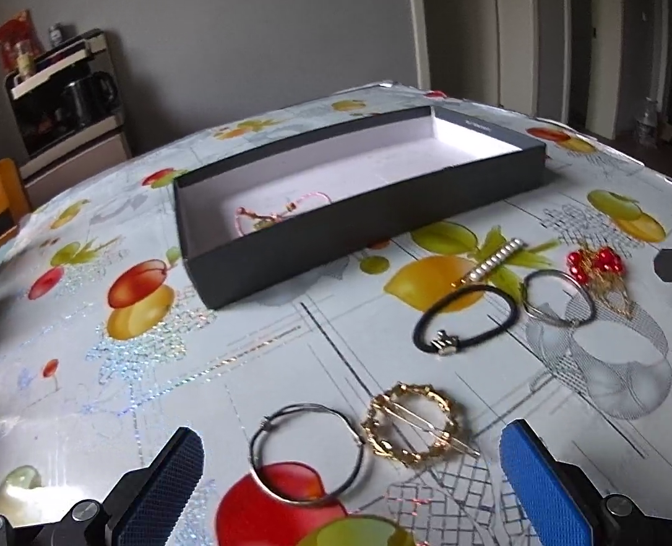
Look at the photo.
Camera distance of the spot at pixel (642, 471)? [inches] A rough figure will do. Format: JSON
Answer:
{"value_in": 4}
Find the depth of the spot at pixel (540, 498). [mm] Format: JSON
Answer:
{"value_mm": 72}
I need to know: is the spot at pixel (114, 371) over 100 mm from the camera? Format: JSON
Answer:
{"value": true}
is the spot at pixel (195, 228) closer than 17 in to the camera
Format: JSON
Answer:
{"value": true}
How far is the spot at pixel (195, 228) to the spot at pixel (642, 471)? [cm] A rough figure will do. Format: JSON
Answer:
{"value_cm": 36}
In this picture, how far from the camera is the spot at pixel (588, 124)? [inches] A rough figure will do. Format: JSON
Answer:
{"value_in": 107}
